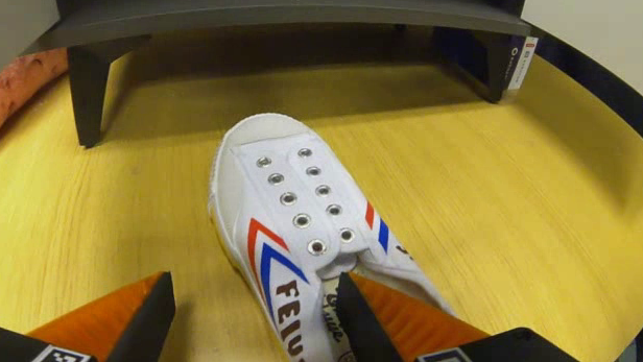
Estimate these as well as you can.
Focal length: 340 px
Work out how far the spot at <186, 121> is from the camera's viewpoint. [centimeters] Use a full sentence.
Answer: The spot at <186, 121> lies at roughly 27.4 cm from the camera.
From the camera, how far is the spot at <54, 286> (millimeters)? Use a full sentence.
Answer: The estimated depth of the spot at <54, 286> from the camera is 151 mm.
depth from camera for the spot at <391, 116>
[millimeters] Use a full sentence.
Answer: The depth of the spot at <391, 116> is 313 mm.
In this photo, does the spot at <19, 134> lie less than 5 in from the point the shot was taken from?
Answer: no
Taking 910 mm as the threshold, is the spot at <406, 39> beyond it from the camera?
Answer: no
